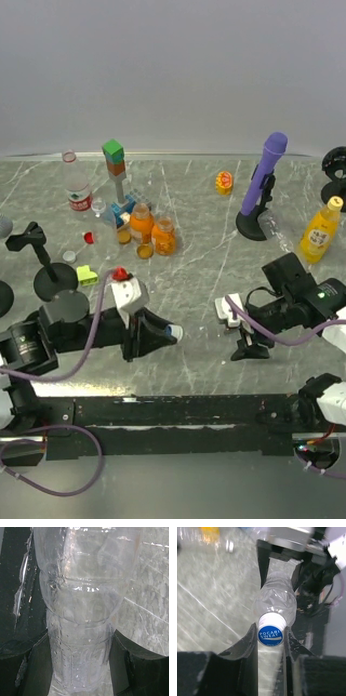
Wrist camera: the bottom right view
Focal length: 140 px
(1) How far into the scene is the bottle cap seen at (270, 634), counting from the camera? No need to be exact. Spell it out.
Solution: Fourteen centimetres
